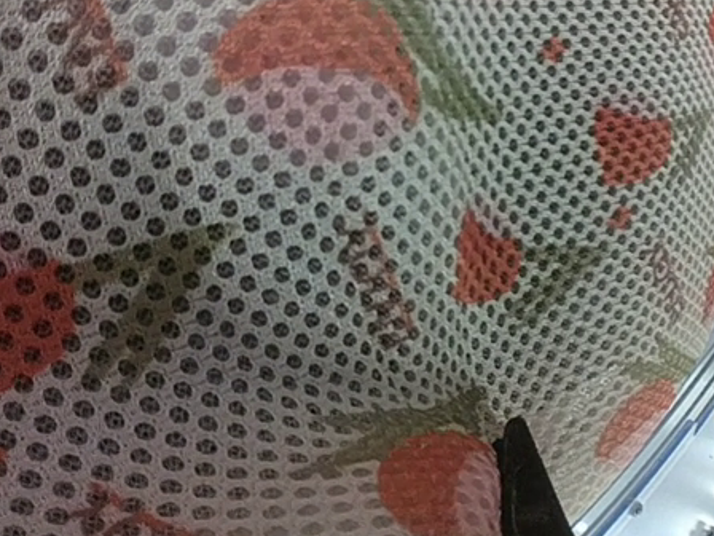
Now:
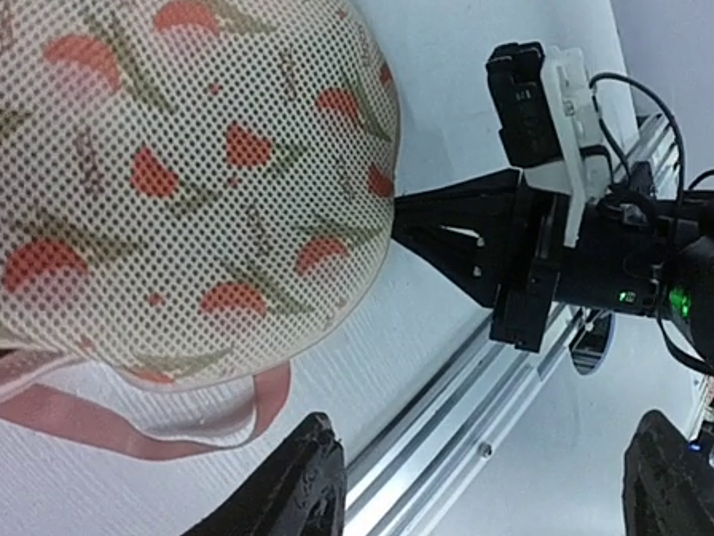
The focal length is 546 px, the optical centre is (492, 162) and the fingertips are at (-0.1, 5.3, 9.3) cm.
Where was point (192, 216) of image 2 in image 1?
[554, 307]
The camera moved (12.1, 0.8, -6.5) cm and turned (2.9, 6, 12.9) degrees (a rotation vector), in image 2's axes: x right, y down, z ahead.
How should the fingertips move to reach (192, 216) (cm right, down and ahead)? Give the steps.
In image 1: (554, 307)
Lens distortion: too large to triangulate
Depth by eye ≈ 17.8 cm
Right of the camera ≈ -11.0 cm
Down from the camera ≈ 2.0 cm
From the fingertips = (right, down, depth) - fingertips = (-11.0, 2.0, 17.8) - (-0.1, 5.3, 9.3) = (-10.9, -3.3, 8.5) cm
Would closing now pinch that exact spot? no
